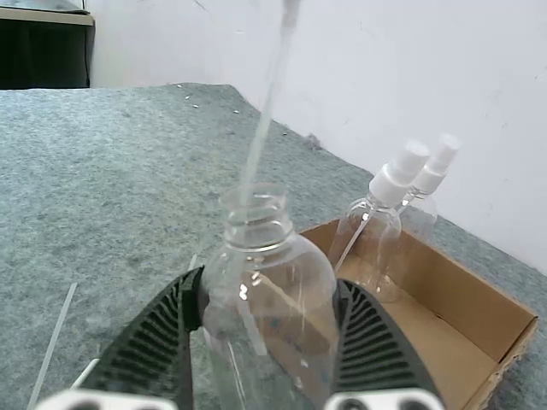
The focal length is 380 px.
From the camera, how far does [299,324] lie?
11.7cm

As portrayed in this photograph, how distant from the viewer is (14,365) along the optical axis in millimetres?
221

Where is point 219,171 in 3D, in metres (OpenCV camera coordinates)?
(-0.076, -0.042, 0.468)

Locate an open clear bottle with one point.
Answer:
(257, 224)

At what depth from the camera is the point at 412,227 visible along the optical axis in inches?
12.07

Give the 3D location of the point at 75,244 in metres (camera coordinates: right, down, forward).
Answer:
(-0.167, 0.032, 0.314)

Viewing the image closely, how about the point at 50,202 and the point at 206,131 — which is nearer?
the point at 50,202

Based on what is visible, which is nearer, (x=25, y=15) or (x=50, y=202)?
(x=50, y=202)

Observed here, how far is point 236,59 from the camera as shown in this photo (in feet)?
2.349

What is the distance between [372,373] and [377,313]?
0.021m

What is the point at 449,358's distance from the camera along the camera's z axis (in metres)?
0.294

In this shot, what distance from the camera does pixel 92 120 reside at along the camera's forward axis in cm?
51.6

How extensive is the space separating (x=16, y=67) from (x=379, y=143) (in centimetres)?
109.5

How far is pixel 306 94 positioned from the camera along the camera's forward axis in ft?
2.005

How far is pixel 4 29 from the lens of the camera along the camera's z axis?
1.039 metres

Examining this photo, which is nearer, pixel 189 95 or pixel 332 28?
pixel 332 28

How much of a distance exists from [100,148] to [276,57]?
1.081 feet

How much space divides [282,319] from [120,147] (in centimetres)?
41.5
